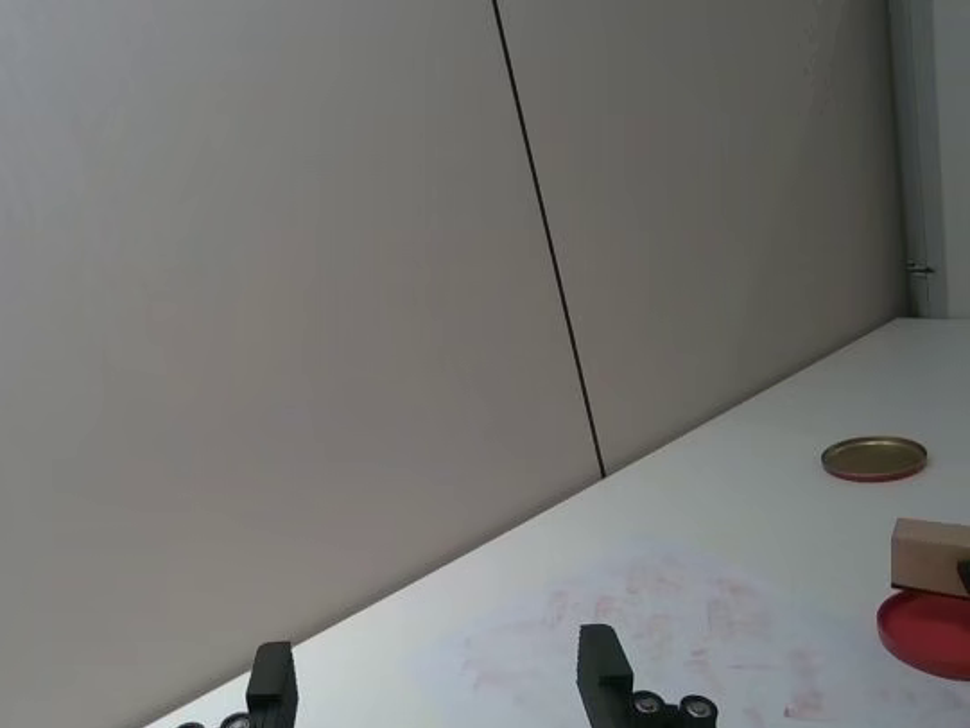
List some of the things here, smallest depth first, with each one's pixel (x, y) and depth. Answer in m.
1. red plastic lid: [926, 632]; 0.344 m
2. gold metal jar lid: [877, 458]; 0.517 m

